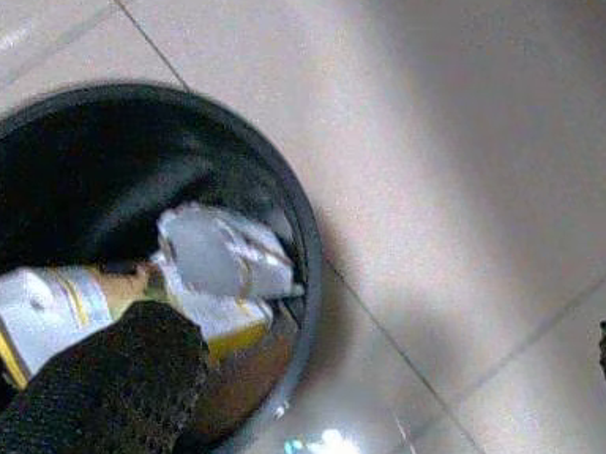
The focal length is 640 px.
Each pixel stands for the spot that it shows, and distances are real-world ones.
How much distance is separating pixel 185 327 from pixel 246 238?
0.431 meters

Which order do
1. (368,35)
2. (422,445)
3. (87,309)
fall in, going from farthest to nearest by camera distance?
1. (368,35)
2. (422,445)
3. (87,309)

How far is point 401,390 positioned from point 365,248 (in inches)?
5.68

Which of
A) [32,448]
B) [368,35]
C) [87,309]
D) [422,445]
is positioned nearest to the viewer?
[32,448]

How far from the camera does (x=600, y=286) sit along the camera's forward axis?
60.2cm

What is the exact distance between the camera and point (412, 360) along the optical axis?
0.604 metres

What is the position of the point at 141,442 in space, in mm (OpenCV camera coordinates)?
(-20, 27, 79)

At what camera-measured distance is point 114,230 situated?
572 mm

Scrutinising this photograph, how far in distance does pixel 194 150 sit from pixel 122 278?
111 mm

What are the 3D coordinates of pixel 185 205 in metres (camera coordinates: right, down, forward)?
(-0.096, -0.017, 0.541)

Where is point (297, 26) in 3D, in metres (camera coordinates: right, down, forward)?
(-0.005, -0.217, 0.715)

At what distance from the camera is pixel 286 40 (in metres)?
0.712

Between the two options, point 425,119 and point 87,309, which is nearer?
point 87,309

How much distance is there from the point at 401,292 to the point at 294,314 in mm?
127

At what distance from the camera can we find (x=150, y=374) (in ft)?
0.281

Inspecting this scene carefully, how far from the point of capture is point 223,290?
20.50 inches

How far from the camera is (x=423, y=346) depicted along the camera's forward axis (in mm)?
606

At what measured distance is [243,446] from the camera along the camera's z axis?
0.389 meters

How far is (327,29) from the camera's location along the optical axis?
710 millimetres

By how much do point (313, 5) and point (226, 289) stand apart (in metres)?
0.361

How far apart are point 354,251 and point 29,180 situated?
0.979 ft

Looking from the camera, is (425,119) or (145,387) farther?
(425,119)

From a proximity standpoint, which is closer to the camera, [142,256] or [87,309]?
[87,309]
